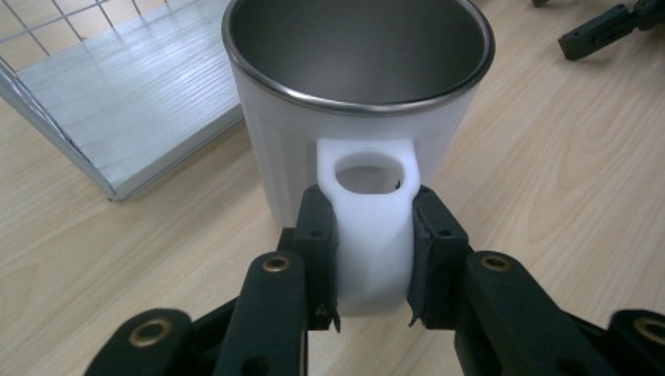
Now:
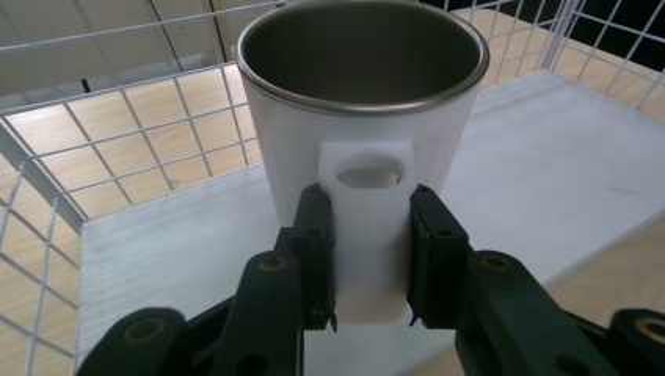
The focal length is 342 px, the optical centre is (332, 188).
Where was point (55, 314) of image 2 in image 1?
[27, 131]
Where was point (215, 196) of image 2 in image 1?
[123, 36]
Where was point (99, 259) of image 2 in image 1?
[46, 87]
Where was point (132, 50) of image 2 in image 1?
out of view
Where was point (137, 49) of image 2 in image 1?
out of view
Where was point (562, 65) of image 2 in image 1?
out of view
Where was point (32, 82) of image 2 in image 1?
out of view
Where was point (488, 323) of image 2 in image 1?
on the gripper
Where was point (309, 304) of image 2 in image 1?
on the gripper
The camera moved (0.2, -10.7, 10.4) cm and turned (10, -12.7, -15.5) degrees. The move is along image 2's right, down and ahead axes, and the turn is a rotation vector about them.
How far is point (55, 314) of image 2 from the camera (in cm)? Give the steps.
In image 1: (27, 131)
Lens distortion: small
With the camera's turn undone = (27, 131) rotated by (-10, 12.7, 15.5) degrees = (161, 138)
Disparity in y = 138 - 314 = -176 px
Pixels from centre = 138 - 188 = -50 px
Depth = (focal length · move down - pixels from centre · move ahead) / disparity = (342 · (-10.7) - (-50) · 10.4) / (-176) = (-3659.4 - (-520)) / (-176) = -3139.4 / (-176) = 17.8 cm
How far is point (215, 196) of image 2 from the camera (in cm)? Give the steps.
In image 1: (123, 36)
Lens distortion: small
With the camera's turn undone = (123, 36) rotated by (-10, 12.7, 15.5) degrees = (257, 79)
Disparity in y = 79 - 196 = -117 px
Pixels from centre = 79 - 188 = -109 px
Depth = (focal length · move down - pixels from centre · move ahead) / disparity = (342 · (-10.7) - (-109) · 10.4) / (-117) = (-3659.4 - (-1133.6)) / (-117) = -2525.8 / (-117) = 21.6 cm
